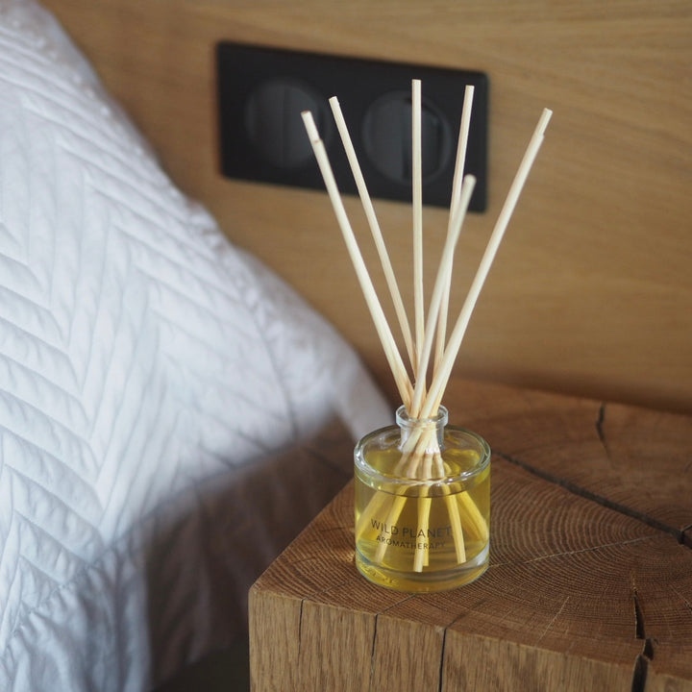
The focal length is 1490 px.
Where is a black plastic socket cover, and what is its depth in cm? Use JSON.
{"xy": [366, 115], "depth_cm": 93.9}
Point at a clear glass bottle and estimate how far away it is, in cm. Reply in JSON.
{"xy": [421, 505], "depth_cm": 69.9}
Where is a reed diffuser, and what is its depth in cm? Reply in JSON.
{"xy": [421, 445], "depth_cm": 70.7}
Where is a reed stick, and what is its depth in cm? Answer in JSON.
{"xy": [485, 267], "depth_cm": 67.1}
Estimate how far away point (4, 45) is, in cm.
87.4
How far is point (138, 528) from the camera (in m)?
0.83
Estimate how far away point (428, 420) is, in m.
0.70
